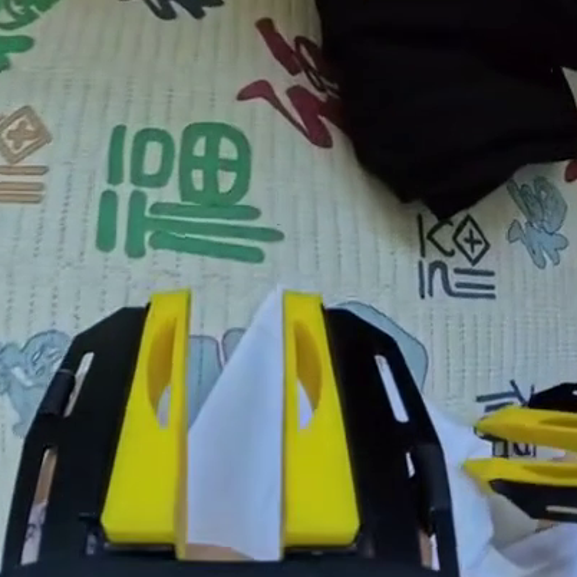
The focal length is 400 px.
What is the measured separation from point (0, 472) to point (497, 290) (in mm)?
363

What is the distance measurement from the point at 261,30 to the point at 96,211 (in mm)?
192

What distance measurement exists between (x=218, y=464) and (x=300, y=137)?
217 mm

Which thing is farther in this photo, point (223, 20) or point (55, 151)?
point (223, 20)

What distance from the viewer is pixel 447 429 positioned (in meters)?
0.259

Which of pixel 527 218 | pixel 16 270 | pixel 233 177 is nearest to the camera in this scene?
pixel 16 270

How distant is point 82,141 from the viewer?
22.3 centimetres

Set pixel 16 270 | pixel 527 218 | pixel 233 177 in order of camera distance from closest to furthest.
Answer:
pixel 16 270 → pixel 233 177 → pixel 527 218

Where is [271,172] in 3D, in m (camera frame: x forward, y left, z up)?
(0.258, 0.010, 0.075)

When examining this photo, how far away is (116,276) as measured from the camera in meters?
0.218

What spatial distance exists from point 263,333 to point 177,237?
77 millimetres

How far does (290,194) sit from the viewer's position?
25.9cm

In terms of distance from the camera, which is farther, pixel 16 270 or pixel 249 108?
pixel 249 108

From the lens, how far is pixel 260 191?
0.831ft

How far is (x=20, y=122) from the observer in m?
0.212

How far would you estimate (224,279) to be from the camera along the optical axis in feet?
0.776

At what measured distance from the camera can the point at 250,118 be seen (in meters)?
0.261

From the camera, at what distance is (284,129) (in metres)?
0.267

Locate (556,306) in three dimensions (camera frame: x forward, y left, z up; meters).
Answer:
(0.320, -0.240, -0.016)

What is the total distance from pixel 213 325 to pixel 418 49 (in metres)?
0.207

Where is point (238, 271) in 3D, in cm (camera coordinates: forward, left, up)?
(24.0, 2.9, 1.0)

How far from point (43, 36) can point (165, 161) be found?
14.4 centimetres

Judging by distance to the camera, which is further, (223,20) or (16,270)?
(223,20)
